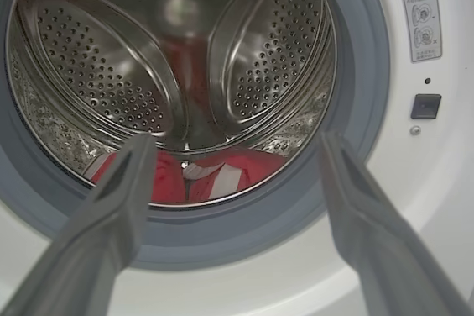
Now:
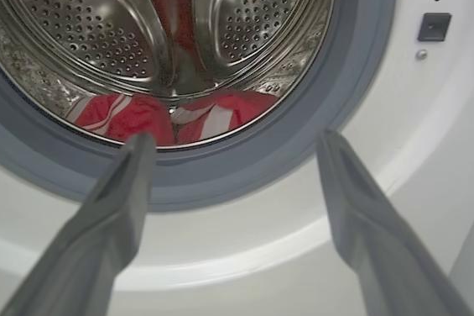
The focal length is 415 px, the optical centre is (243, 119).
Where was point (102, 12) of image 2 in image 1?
[123, 71]
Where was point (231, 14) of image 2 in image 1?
[242, 75]
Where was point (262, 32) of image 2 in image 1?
[271, 91]
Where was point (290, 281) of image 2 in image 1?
out of view
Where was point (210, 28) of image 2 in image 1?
[223, 88]
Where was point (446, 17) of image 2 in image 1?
[437, 97]
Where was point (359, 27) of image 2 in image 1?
[356, 105]
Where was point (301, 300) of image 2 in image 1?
out of view
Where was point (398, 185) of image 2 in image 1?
hidden
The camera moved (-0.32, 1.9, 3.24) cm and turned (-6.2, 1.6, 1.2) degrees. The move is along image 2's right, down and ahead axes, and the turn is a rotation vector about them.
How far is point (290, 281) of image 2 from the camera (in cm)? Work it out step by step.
Same point in image 1: out of view, so can't triangulate
Depth by eye ~ 42.7 cm
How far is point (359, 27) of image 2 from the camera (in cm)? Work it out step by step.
Same point in image 1: (356, 105)
Lens distortion: small
Corrected for the turn = (356, 105) rotated by (6.2, -1.6, -1.2) degrees = (344, 58)
Shift in y = 58 - 27 = 31 px
Pixels from centre = 58 - 119 = -61 px
Depth = (focal length * move down - pixels from centre * move ahead) / shift = (415 * 1.9 - (-61) * 3.24) / 31 = (788.5 - (-197.64)) / 31 = 986.14 / 31 = 31.8 cm
